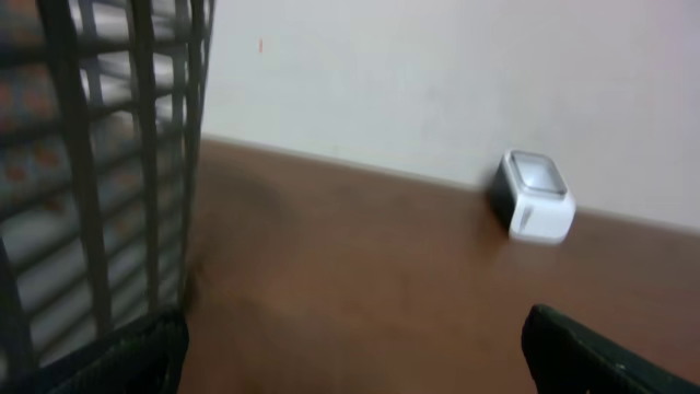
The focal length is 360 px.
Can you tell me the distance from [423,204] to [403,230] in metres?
0.091

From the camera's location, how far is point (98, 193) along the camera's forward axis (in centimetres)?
13.4

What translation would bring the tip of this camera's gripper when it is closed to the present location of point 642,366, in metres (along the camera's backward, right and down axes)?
(0.033, 0.052, -0.004)

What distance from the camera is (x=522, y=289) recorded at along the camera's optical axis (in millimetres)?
399

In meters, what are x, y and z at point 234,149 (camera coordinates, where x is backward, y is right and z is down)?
(-0.593, -0.197, -0.080)

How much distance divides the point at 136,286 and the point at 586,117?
24.52 inches

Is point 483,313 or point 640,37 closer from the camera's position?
point 483,313

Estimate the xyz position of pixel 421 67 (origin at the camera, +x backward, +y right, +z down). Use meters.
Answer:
(-0.539, 0.105, -0.197)

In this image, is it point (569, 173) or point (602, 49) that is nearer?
point (602, 49)

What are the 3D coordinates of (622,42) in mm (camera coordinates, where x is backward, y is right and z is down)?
(-497, 382, -219)

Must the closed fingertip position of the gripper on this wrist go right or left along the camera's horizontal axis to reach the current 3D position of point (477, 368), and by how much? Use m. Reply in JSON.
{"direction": "right", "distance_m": 0.106}

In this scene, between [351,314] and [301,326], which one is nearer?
[301,326]

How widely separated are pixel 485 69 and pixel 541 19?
0.315ft

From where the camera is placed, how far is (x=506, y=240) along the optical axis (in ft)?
1.595

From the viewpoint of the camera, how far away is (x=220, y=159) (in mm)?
551

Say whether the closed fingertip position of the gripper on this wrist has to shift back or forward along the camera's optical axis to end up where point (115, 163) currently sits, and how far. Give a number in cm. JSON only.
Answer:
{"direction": "forward", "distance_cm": 4.2}

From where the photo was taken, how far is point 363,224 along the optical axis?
18.08 inches

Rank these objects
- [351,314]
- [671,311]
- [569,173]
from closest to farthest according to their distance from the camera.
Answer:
[351,314] → [671,311] → [569,173]

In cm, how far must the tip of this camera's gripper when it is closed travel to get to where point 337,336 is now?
22.3

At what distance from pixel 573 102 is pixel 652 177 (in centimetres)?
19.6

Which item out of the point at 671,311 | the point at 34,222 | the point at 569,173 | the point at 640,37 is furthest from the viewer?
the point at 569,173

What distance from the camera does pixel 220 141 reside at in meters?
0.609

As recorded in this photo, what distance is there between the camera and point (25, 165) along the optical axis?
10.4 centimetres

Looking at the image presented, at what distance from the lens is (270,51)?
0.552 metres

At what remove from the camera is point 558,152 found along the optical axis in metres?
0.575

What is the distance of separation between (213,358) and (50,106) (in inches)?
8.58

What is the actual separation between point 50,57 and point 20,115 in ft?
0.060
